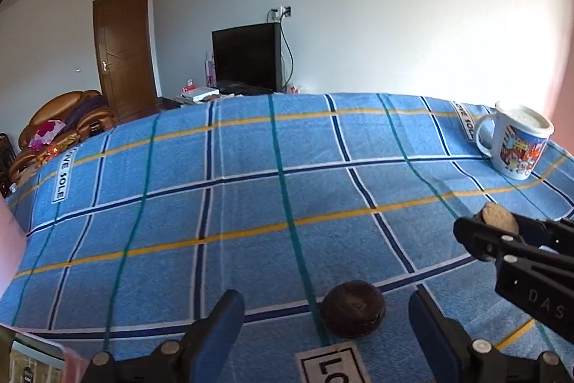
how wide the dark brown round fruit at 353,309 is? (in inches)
Roughly 1.5 in.
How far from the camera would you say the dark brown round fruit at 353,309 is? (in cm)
Approximately 14.3 cm.
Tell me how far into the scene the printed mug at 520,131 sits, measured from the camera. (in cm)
Maybe 26.5 cm.
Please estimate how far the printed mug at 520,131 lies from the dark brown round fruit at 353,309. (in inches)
Roughly 12.8 in in a straight line.
